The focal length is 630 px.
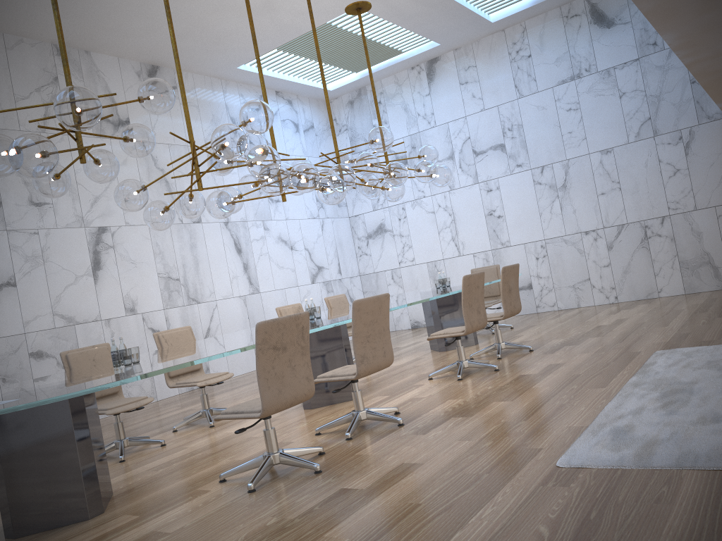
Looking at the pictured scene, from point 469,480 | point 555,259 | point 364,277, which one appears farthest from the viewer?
point 364,277

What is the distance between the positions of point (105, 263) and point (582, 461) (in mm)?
7042

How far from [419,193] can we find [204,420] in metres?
7.03

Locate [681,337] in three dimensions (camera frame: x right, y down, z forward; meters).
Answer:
(3.16, 0.66, 6.16)

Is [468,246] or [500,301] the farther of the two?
[468,246]

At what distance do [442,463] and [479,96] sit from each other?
894cm

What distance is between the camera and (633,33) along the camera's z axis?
9767 mm

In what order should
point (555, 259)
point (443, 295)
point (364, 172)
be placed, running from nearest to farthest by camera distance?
point (443, 295) → point (364, 172) → point (555, 259)

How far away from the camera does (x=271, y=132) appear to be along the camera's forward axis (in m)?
6.24

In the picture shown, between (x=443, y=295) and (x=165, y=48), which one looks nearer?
(x=443, y=295)

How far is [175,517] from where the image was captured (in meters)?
3.53

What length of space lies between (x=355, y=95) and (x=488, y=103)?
9.65 feet

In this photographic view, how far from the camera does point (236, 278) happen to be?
10.3 metres

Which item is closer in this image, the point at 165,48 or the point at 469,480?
the point at 469,480

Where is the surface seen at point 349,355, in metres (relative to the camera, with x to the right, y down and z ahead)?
(-0.11, 0.83, 6.13)

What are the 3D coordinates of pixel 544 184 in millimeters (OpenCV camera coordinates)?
(3163, -1475, 10768)

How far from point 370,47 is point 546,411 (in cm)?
827

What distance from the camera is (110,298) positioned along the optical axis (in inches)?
331

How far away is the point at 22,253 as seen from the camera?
7.56 m

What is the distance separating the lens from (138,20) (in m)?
8.15

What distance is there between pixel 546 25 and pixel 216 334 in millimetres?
7452

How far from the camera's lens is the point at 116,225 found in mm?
8661

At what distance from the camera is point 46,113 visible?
26.6 ft
